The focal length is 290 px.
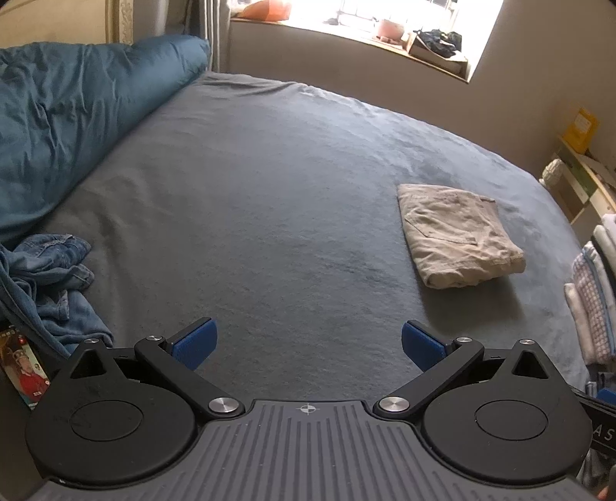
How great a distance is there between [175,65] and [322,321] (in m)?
0.842

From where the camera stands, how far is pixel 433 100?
4.892 ft

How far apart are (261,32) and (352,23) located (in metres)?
0.662

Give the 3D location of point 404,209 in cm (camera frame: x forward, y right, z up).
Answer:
(49.7, 16.8, 8.0)

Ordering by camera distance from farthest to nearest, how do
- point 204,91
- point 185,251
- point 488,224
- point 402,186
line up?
1. point 204,91
2. point 402,186
3. point 488,224
4. point 185,251

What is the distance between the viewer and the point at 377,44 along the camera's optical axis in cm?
132.4

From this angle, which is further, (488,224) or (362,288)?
(488,224)

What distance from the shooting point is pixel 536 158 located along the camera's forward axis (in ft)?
4.756

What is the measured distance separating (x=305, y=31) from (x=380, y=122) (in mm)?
977

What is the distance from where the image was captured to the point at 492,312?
0.404 m

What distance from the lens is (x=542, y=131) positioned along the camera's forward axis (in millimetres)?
1369

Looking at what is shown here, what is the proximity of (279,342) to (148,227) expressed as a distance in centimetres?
27.1

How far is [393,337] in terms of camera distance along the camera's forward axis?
0.354m

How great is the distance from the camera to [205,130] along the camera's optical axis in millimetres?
591

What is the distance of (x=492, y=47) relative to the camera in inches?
43.52

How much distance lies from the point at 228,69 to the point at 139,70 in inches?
37.15

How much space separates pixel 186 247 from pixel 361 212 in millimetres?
290

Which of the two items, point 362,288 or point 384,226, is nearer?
point 362,288

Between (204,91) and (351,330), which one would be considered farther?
(204,91)

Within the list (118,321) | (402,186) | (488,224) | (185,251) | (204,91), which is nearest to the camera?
(118,321)

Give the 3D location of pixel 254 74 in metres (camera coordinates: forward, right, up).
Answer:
(1.369, -0.312, 0.994)

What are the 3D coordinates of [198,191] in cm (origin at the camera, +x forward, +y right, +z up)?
(46.7, -19.3, 10.7)

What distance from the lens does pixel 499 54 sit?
1.125 m
